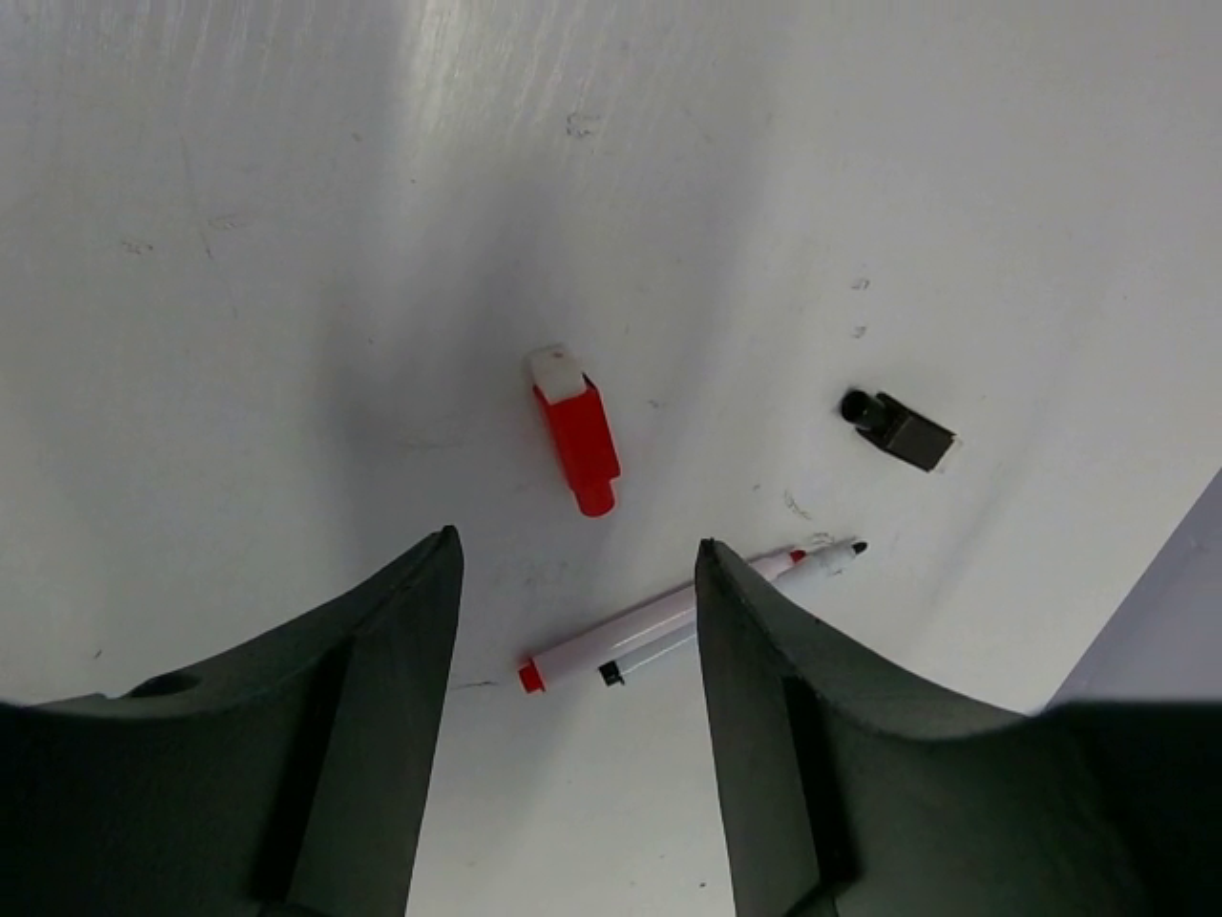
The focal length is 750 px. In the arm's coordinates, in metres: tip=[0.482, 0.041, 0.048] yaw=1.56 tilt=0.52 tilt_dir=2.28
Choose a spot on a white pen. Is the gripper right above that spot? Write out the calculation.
White pen: at (642, 625)
Going straight down, the gripper lands at: (527, 469)
Error right in the image ≈ 0.029 m
Error up in the image ≈ -0.055 m
Image right, in the arm's axes = (cos(yaw), sin(yaw)) = (cos(1.56), sin(1.56)) = (0.011, 1.000)
Image up, in the arm's axes = (-sin(yaw), cos(yaw)) = (-1.000, 0.011)
Move = error right · image right + error up · image up = 0.029 · (0.011, 1.000) + (-0.055) · (-1.000, 0.011) = (0.055, 0.028) m
New position = tip + move = (0.482, 0.041) + (0.055, 0.028) = (0.537, 0.069) m
Length of the move = √(0.055² + 0.028²) = 0.062 m
Lined up (within 0.02 m)? 0.062 ≥ 0.02, so no
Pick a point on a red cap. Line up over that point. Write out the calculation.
Red cap: at (527, 673)
Going straight down, the gripper lands at: (527, 469)
Error right in the image ≈ -0.005 m
Error up in the image ≈ -0.062 m
Image right, in the arm's axes = (cos(yaw), sin(yaw)) = (cos(1.56), sin(1.56)) = (0.011, 1.000)
Image up, in the arm's axes = (-sin(yaw), cos(yaw)) = (-1.000, 0.011)
Move = error right · image right + error up · image up = -0.005 · (0.011, 1.000) + (-0.062) · (-1.000, 0.011) = (0.062, -0.006) m
New position = tip + move = (0.482, 0.041) + (0.062, -0.006) = (0.544, 0.035) m
Length of the move = √(0.062² + (-0.006)²) = 0.062 m
Lined up before moving (within 0.02 m)? 0.062 ≥ 0.02, so no
